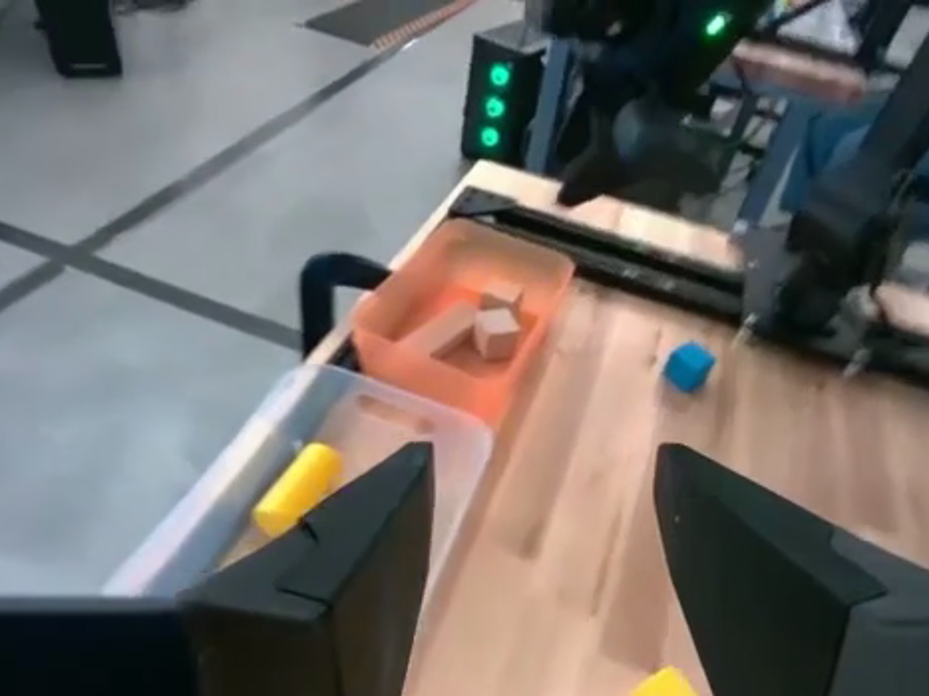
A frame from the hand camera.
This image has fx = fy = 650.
Operator: Can you see if the tan cube at pixel (496, 321) is left of the fingertips?
Robot: Yes.
Operator: Can you see if the plain tan block at pixel (442, 335) is left of the fingertips?
Robot: Yes.
Operator: Can you see if the yellow block at pixel (301, 488) is left of the fingertips?
Robot: Yes.
Operator: How far forward, along the gripper's axis, is the tan cube at pixel (496, 321) from the tips of the jaws?
Robot: Approx. 43.4 centimetres.
Operator: distance from camera to the yellow block at pixel (301, 488)?
Robot: Approx. 41.4 centimetres.
